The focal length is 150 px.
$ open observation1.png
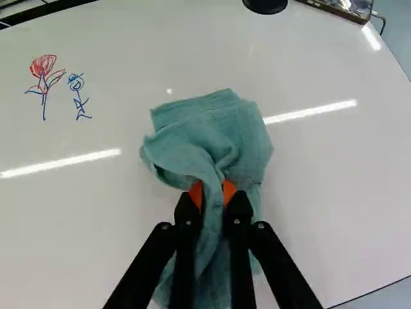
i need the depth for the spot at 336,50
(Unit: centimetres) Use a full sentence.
The z-distance from the camera to the spot at 336,50 is 26.5 cm.

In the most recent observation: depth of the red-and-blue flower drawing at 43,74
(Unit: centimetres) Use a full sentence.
The red-and-blue flower drawing at 43,74 sits 26.2 cm from the camera.

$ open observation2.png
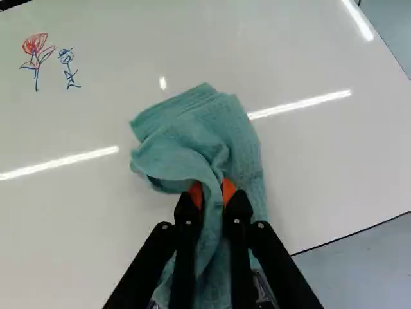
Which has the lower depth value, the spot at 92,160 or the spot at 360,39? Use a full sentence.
Of the spot at 92,160 and the spot at 360,39, the lower depth value goes to the spot at 92,160.

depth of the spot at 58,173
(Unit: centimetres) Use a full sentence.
The spot at 58,173 is at a depth of 21.7 cm.

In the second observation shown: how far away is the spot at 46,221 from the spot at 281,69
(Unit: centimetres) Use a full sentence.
The direct distance between the spot at 281,69 and the spot at 46,221 works out to 41.4 cm.

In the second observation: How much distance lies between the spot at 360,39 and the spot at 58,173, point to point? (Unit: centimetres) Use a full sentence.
The spot at 360,39 and the spot at 58,173 are 54.4 cm apart.

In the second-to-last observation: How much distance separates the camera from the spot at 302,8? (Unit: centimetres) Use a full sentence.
The distance between the lens and the spot at 302,8 is 29.0 cm.

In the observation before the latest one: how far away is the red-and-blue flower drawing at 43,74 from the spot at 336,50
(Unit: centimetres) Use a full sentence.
The red-and-blue flower drawing at 43,74 lies at a distance from the spot at 336,50 of about 52.4 cm.

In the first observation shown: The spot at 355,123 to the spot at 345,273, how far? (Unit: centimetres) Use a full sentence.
Measured point to point, the spot at 355,123 and the spot at 345,273 are 21.0 cm apart.

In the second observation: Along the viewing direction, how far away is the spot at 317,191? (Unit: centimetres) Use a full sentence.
The estimated depth of the spot at 317,191 from the camera is 20.7 cm.

